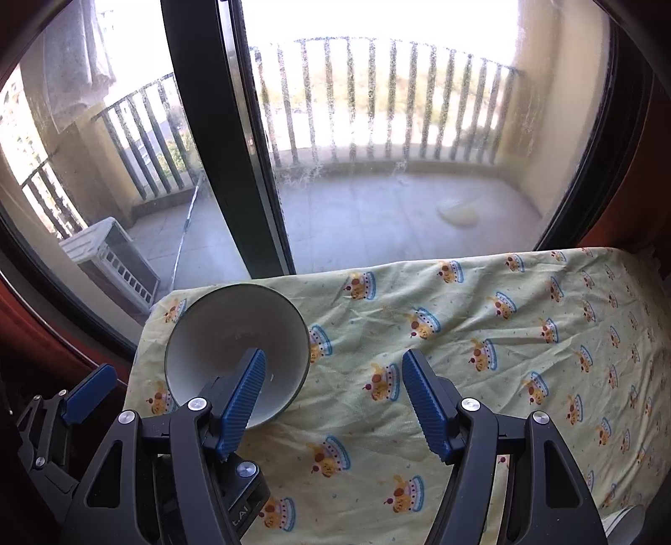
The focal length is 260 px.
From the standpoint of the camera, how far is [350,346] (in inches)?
10.02

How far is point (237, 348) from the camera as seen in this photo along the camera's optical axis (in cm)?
22.3

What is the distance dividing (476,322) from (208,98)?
15.98 inches

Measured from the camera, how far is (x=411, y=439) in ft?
0.651

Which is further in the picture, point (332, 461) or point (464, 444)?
point (332, 461)

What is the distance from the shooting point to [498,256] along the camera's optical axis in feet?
1.031

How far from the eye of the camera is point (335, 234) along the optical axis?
1.731 feet

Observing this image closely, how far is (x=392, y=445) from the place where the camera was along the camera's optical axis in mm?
197

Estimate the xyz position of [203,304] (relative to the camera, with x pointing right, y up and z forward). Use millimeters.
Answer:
(-117, -15, 213)

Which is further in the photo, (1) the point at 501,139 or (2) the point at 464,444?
(1) the point at 501,139

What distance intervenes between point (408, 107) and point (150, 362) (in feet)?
1.634

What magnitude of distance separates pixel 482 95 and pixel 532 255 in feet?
0.916

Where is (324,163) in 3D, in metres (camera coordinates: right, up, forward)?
(-0.014, 0.207, 0.398)

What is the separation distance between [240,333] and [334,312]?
102 mm

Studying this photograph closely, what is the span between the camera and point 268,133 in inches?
13.32

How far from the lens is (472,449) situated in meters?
0.053

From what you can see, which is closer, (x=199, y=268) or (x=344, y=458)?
(x=344, y=458)
